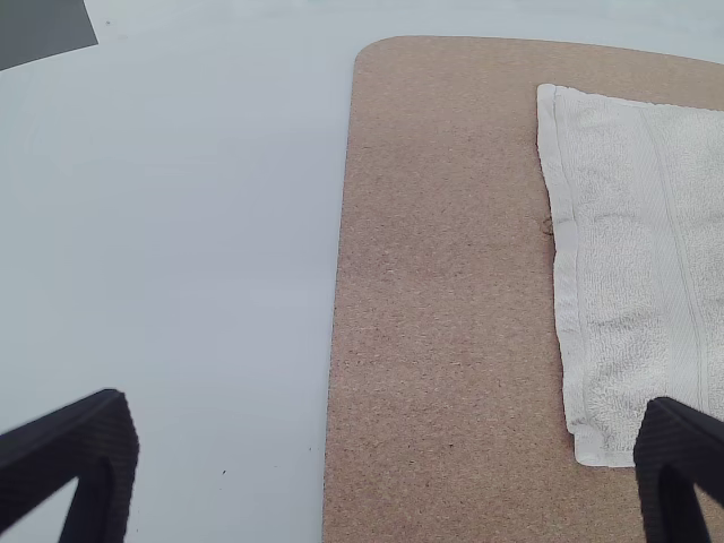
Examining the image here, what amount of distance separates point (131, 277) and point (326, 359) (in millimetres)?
133

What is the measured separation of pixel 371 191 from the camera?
1.219 feet

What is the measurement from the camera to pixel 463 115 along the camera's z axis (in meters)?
0.404

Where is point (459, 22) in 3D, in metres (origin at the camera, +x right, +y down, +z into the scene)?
(0.057, -0.213, 0.468)

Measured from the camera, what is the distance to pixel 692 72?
437 millimetres

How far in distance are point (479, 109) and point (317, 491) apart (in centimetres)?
26.9

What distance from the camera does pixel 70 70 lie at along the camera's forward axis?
0.465 meters

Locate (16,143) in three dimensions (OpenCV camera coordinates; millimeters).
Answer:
(-314, -117, 420)

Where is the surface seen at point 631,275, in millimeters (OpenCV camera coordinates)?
(139, -4, 336)

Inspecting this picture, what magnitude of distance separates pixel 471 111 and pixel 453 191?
7.4cm

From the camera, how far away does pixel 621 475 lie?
0.903 ft

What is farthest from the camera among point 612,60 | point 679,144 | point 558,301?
point 612,60

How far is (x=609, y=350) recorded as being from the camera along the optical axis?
31.2cm

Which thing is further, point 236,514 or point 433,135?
point 433,135

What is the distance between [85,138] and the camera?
413mm

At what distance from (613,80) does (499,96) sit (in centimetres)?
9.8

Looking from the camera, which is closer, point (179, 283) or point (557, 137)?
point (179, 283)

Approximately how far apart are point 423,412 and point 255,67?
11.56 inches

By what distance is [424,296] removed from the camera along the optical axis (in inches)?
13.07

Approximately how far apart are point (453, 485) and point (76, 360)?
8.71 inches

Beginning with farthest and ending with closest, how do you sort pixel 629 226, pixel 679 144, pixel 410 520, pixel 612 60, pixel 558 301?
pixel 612 60 → pixel 679 144 → pixel 629 226 → pixel 558 301 → pixel 410 520

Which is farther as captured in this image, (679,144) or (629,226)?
(679,144)

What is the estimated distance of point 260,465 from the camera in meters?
0.288
